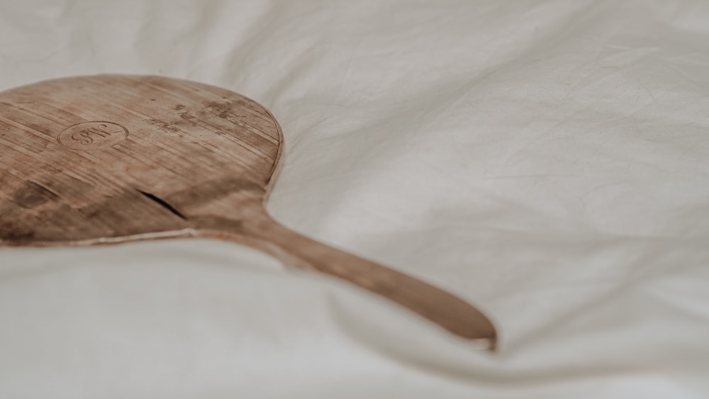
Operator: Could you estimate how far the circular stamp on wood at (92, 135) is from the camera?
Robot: About 0.508 m.
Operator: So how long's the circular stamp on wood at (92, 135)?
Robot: About 0.027 m.
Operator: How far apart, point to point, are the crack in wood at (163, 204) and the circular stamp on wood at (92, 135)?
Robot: About 0.069 m.
